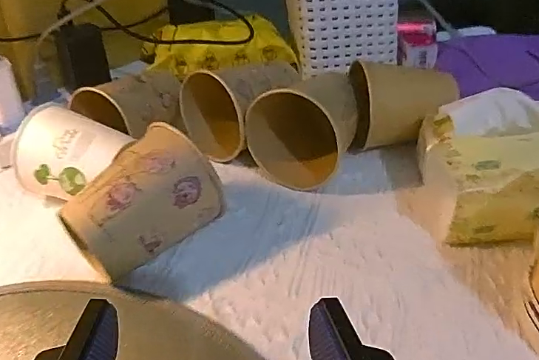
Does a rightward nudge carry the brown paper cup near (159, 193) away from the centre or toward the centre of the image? toward the centre
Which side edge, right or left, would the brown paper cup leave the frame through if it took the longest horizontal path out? right
